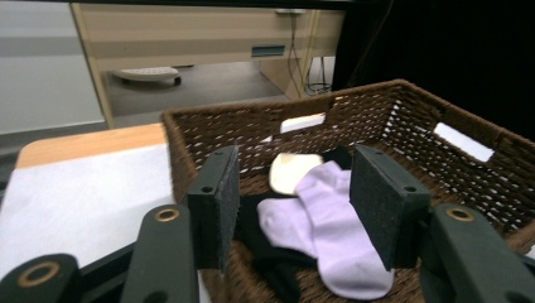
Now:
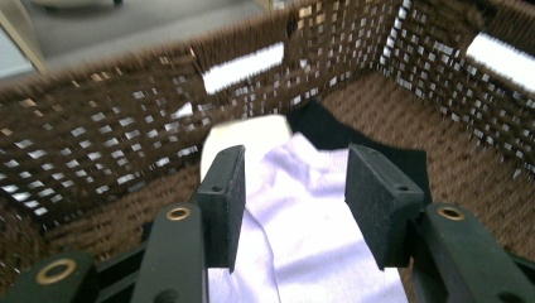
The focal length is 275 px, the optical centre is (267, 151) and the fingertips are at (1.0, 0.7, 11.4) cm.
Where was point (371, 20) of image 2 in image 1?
[377, 109]
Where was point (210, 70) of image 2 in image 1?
[286, 119]
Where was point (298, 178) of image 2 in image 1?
[328, 184]
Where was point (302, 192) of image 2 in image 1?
[331, 191]
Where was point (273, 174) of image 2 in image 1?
[314, 182]
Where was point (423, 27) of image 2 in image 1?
[408, 116]
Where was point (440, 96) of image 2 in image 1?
[422, 160]
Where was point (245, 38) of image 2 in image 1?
[307, 106]
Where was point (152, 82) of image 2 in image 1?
[259, 120]
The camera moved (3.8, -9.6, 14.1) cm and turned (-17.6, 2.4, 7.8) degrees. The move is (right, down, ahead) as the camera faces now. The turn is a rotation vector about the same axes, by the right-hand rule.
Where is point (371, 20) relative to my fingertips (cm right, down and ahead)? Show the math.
Same point in image 1: (377, 109)
Lens distortion: small
Without the rotation = (377, 109) rotated by (17.6, -2.4, -7.8) degrees = (362, 1)
Shift in y = 1 - 20 = -19 px
Pixels from centre = 1 - 151 = -150 px
Depth = (focal length * move down - pixels from centre * move ahead) / shift = (275 * (-9.6) - (-150) * 14.1) / (-19) = (-2640 - (-2115)) / (-19) = -525 / (-19) = 27.6 cm
Right of the camera ~ 10.5 cm
Down from the camera ~ -13.3 cm
Offset = (right, down, depth) - fingertips = (10.5, -13.3, 27.6) - (1.0, 0.7, 11.4) = (9.5, -14.0, 16.2) cm
Is that point where the fingertips would close? no
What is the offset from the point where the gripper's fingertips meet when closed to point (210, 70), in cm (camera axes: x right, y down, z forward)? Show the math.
Same point in image 1: (286, 119)
Lens distortion: small
Without the rotation = (286, 119) rotated by (17.6, -2.4, -7.8) degrees = (265, 26)
Shift in x = 265 - 210 = 55 px
Pixels from centre = 265 - 267 = -2 px
Depth = (focal length * move right - pixels from centre * move ahead) / shift = (275 * 3.8 - (-2) * 14.1) / 55 = (1045 - (-28.2)) / 55 = 1073.2 / 55 = 19.5 cm
Right of the camera = (x - centre x) * depth / focal length = (210 - 267) * 19.5 / 275 = -4.0 cm
Down from the camera = (y - centre y) * depth / focal length = (70 - 151) * 19.5 / 275 = -5.7 cm
Offset = (right, down, depth) - fingertips = (-4.0, -5.7, 19.5) - (1.0, 0.7, 11.4) = (-5.0, -6.4, 8.1) cm
Is that point where the fingertips would close? no
